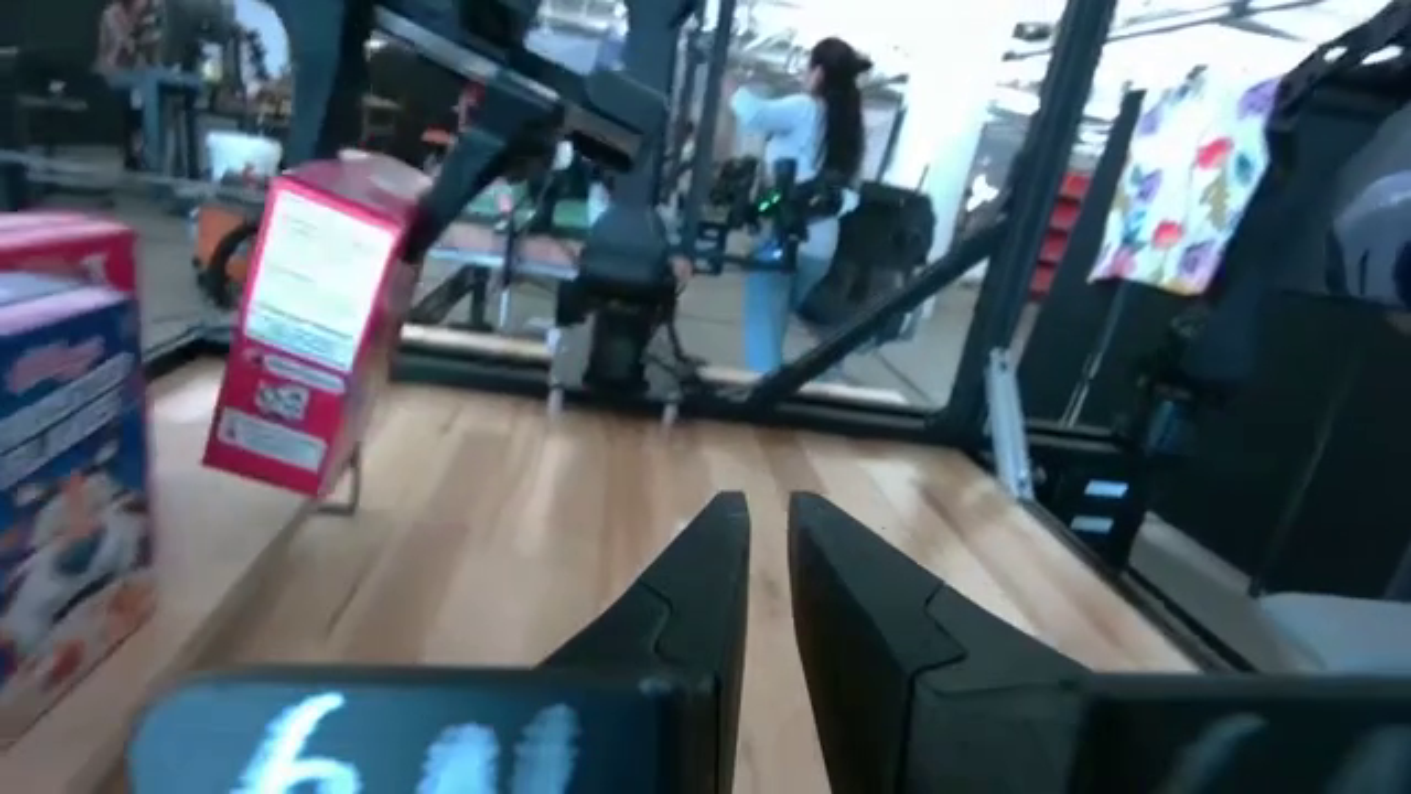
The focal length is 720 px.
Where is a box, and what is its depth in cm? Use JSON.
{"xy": [76, 521], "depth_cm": 21.8}
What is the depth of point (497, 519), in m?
0.459
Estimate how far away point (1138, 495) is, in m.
0.777
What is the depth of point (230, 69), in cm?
468.9
